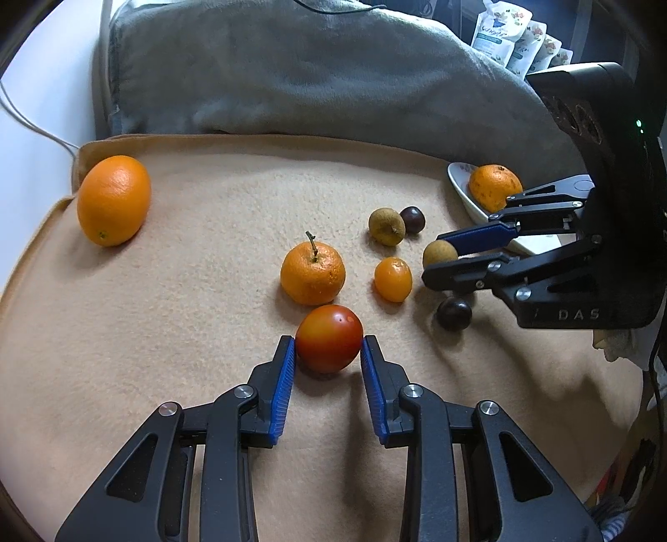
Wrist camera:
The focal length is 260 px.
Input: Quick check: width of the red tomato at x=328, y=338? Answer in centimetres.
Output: 3.4 cm.
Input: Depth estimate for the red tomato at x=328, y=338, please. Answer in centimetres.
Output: 10.9 cm.
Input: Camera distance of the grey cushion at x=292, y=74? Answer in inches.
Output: 7.5 in.
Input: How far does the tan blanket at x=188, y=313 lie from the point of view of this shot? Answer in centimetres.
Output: 12.8 cm.
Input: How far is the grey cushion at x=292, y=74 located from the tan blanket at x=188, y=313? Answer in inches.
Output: 9.1 in.
